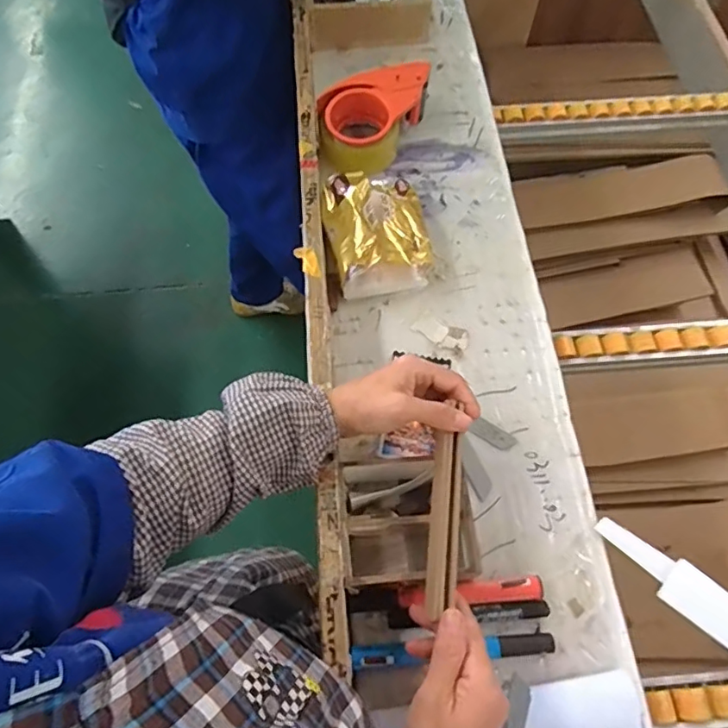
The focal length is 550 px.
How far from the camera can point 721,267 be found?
1340 mm

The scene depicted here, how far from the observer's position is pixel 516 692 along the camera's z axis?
1.408ft

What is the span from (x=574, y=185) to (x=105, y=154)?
159.7cm

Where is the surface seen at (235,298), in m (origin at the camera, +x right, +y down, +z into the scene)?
(-0.370, -0.187, 1.575)

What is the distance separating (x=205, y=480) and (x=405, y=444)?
0.205 m

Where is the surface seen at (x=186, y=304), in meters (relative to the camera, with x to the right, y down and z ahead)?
(-0.552, -0.187, 1.710)

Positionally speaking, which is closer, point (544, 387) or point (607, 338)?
point (544, 387)

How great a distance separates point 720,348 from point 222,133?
728 millimetres

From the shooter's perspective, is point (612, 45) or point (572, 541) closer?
point (572, 541)

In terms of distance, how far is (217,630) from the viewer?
0.280 m

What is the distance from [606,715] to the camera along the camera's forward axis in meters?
0.431

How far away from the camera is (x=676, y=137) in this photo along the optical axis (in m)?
1.222

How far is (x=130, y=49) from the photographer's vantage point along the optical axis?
29.80 inches

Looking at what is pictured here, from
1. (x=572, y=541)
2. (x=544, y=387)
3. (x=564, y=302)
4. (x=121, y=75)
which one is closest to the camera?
(x=572, y=541)

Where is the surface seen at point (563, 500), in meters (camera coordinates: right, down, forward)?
(0.185, 0.127, 0.509)

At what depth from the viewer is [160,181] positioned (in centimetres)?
190.2

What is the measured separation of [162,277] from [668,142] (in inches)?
58.13

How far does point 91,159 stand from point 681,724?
86.23 inches

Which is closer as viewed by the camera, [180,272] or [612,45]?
[612,45]

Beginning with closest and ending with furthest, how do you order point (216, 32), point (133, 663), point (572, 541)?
point (133, 663), point (572, 541), point (216, 32)

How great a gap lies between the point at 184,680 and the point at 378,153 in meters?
0.594

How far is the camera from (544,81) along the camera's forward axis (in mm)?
1404

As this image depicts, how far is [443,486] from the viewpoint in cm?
42.9
